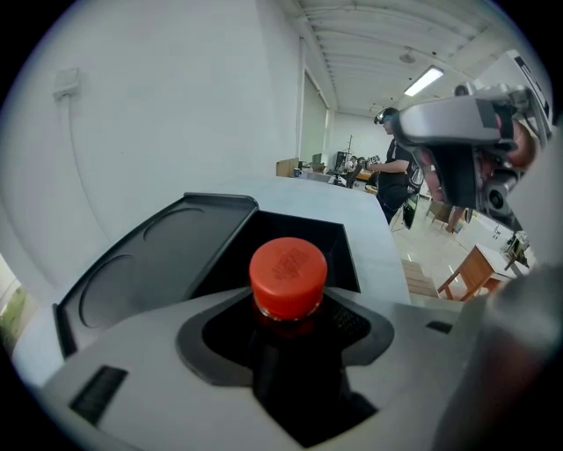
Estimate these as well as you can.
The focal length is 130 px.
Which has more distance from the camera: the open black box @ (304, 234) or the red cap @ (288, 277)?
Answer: The open black box.
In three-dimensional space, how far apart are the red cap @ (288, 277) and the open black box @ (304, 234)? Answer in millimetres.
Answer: Approx. 122 millimeters.
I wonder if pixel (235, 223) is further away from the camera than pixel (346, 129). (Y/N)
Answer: N.
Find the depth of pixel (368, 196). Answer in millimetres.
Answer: Approx. 450 millimeters.
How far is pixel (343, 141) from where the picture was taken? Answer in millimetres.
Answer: Approx. 4056 millimeters.
